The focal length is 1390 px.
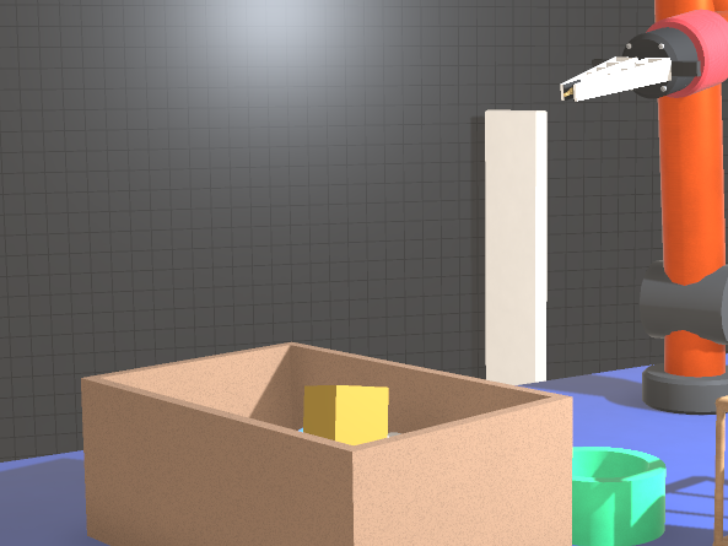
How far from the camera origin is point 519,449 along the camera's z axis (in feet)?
2.973

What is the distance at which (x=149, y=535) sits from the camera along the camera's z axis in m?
0.978

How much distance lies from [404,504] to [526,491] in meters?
0.112

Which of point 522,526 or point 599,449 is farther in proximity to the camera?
point 599,449

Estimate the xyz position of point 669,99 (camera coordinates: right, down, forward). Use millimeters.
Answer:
(300, -170, 1356)

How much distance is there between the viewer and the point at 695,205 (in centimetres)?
136.7

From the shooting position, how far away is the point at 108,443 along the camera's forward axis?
3.301 ft

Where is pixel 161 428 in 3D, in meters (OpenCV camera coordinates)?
(-0.138, 0.107, 0.953)

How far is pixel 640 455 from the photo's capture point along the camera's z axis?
1.057 m

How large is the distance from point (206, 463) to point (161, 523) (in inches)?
3.04

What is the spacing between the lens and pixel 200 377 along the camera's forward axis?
108.7 cm

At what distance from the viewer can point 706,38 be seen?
1.258 meters

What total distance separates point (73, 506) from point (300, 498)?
33.7 cm

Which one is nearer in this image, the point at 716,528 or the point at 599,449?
the point at 716,528

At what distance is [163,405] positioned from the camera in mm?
948

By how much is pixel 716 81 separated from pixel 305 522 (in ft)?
2.186
